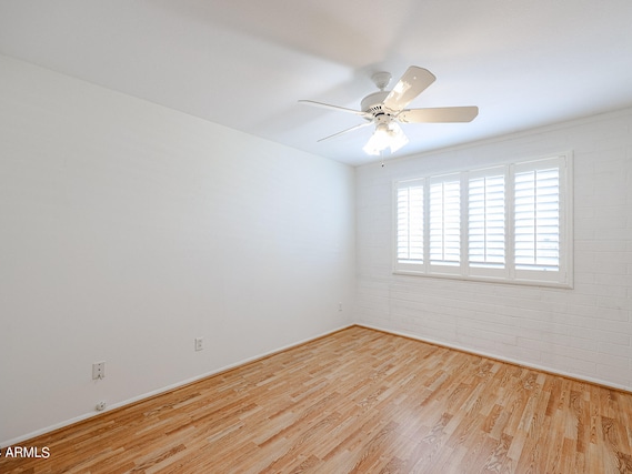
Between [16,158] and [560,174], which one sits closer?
[16,158]

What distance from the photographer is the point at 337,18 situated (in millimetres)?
1572

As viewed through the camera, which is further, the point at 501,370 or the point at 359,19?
the point at 501,370

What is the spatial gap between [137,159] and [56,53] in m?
0.80

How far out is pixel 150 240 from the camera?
261 cm

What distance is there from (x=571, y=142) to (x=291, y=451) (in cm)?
366

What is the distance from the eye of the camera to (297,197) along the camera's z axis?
3.85m

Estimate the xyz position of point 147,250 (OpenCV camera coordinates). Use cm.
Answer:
(-144, 11, 258)

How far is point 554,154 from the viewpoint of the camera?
2.92 m

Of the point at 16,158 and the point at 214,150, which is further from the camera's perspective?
the point at 214,150

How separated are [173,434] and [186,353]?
81 centimetres

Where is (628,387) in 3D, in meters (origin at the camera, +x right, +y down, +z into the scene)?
(2.77, 1.34, 2.53)

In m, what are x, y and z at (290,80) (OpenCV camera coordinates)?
(-0.18, -1.15, 2.19)

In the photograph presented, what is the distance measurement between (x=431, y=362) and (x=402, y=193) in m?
2.21

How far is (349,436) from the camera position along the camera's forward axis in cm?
202

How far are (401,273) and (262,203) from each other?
216 centimetres

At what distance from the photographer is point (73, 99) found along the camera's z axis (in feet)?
7.32

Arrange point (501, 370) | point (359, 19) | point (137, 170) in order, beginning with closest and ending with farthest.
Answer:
point (359, 19), point (137, 170), point (501, 370)

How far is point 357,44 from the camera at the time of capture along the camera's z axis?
1770 millimetres

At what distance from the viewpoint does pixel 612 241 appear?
263cm

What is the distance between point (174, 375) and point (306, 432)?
1382 mm

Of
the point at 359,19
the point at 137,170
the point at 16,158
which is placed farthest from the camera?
the point at 137,170

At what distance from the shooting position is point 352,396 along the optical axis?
8.35 ft
